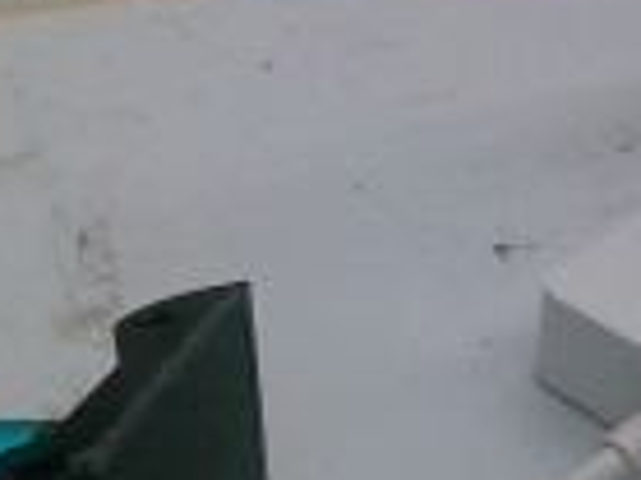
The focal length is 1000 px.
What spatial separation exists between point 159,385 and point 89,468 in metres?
0.012

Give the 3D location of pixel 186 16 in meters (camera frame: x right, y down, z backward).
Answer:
(-0.055, -0.095, -0.458)

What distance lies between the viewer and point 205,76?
40.9 cm

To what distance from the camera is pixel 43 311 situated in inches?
11.50

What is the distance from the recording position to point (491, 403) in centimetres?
24.4

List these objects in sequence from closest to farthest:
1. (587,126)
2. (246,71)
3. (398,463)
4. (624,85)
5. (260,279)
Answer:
1. (398,463)
2. (260,279)
3. (587,126)
4. (624,85)
5. (246,71)

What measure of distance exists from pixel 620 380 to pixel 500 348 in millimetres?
45

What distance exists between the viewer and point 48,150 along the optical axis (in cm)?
36.8

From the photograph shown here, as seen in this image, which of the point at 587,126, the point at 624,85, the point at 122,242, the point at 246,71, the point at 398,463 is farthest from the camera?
the point at 246,71

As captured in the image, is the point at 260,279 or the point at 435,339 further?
the point at 260,279

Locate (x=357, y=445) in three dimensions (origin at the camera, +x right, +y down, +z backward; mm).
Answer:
(9, 49, -238)

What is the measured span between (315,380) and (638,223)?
93mm

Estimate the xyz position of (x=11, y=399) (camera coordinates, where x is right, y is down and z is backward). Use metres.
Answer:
(-0.075, 0.040, -0.263)

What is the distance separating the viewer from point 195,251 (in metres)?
0.311

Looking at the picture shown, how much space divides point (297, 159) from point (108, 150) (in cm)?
6.5

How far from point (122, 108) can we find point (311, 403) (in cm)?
17.8

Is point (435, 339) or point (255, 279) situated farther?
point (255, 279)

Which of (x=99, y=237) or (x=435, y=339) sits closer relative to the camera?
(x=435, y=339)

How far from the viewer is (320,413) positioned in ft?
0.816

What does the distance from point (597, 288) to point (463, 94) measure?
16.8 cm

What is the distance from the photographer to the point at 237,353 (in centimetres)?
10.1

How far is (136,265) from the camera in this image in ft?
1.012

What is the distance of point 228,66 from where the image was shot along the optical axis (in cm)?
41.5
